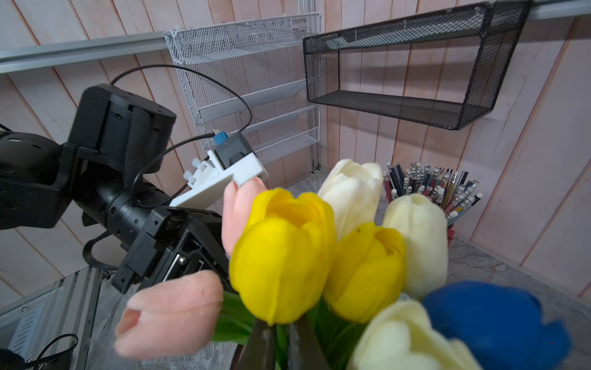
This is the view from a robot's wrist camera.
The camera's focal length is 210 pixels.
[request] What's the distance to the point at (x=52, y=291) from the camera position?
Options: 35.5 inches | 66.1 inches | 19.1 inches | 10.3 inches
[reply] 19.1 inches
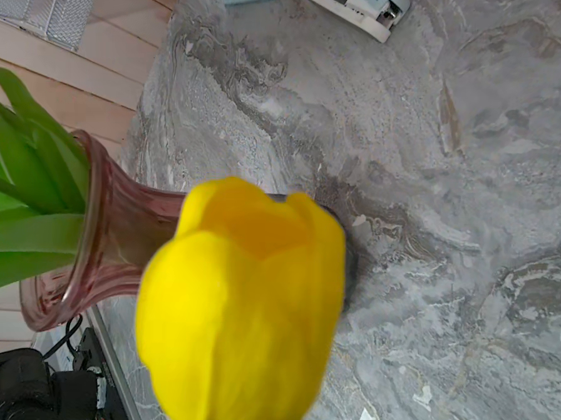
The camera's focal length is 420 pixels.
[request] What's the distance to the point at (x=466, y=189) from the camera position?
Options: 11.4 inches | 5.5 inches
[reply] 11.4 inches
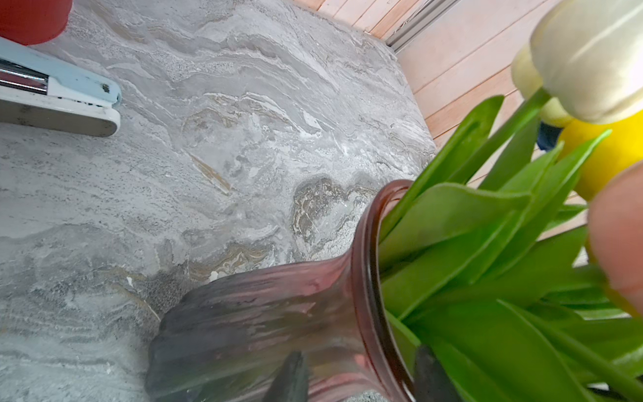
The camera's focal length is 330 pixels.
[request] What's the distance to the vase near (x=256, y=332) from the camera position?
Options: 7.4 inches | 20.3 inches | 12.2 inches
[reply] 7.4 inches
